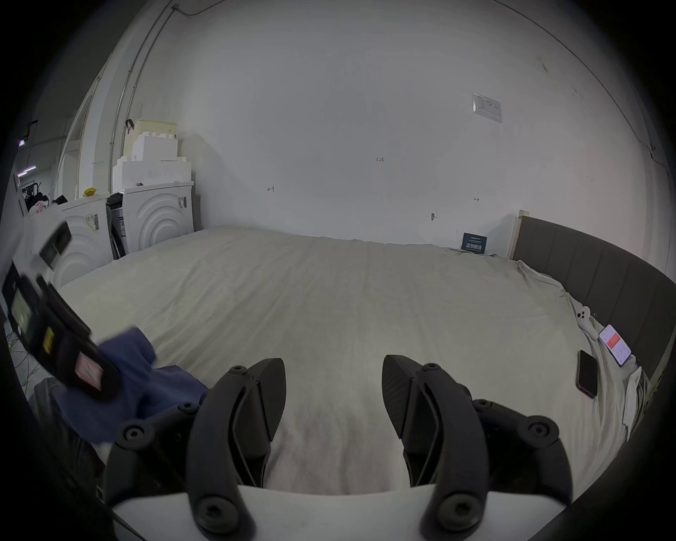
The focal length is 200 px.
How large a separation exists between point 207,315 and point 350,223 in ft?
3.05

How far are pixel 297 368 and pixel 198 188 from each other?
1554mm

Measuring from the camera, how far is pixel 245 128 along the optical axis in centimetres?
99.5

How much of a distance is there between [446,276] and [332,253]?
43.3cm

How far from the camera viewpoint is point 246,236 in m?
0.95

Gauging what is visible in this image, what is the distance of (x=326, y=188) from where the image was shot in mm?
1080

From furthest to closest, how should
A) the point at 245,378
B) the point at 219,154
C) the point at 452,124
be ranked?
the point at 219,154
the point at 452,124
the point at 245,378

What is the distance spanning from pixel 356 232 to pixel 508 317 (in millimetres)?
894

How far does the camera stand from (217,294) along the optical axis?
422mm

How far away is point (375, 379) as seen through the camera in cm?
25.8

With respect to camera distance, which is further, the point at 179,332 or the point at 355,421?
the point at 179,332

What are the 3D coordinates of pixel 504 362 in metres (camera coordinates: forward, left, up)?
(0.266, -0.313, -0.172)

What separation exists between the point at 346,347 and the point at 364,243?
724mm

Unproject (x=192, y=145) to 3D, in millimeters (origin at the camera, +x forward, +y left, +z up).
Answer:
(1067, 1115, 961)

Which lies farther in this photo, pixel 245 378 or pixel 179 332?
pixel 179 332

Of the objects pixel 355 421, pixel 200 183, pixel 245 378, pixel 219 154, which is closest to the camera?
pixel 245 378

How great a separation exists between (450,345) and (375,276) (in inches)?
12.34

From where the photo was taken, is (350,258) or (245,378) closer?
(245,378)

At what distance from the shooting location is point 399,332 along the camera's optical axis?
0.36 meters

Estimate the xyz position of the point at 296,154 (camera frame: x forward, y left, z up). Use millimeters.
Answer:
(1028, 241, 683)

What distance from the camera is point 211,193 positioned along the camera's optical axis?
118.6 centimetres

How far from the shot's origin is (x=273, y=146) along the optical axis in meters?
1.02

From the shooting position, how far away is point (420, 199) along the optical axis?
3.362ft
